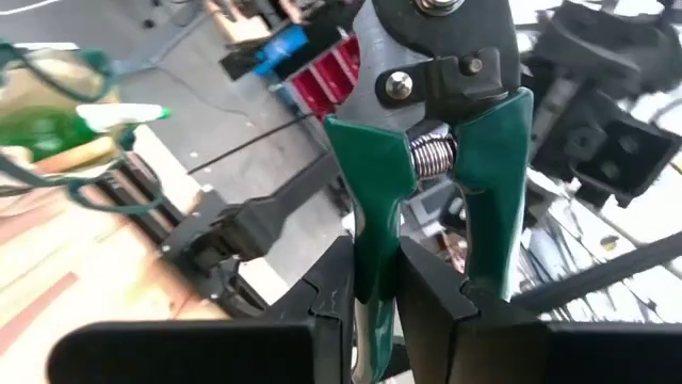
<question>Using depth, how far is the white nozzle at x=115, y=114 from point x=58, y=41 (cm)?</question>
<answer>around 191 cm</answer>
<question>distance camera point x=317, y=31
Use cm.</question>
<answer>around 370 cm</answer>
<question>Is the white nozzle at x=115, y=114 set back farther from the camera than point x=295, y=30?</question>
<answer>no</answer>
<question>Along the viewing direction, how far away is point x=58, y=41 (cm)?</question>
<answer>around 171 cm</answer>
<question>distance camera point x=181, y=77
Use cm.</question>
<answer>around 256 cm</answer>
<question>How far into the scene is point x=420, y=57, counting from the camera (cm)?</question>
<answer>around 9 cm</answer>
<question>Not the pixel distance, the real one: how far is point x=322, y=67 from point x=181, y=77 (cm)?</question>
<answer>around 173 cm</answer>
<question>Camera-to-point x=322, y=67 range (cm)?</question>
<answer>around 388 cm</answer>
